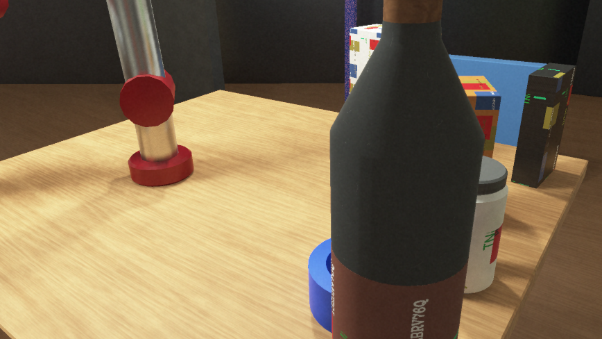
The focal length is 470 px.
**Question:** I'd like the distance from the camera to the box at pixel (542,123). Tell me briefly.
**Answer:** Estimated at 65.2 cm.

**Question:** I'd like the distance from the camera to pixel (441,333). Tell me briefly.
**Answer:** Estimated at 28.9 cm.

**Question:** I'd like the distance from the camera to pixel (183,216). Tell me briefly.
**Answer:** Estimated at 65.6 cm.

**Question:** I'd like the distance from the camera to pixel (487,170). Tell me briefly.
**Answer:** Estimated at 45.0 cm.

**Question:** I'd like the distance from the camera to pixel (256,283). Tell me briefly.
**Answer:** Estimated at 51.6 cm.

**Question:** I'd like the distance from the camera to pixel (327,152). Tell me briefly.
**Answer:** Estimated at 84.3 cm.

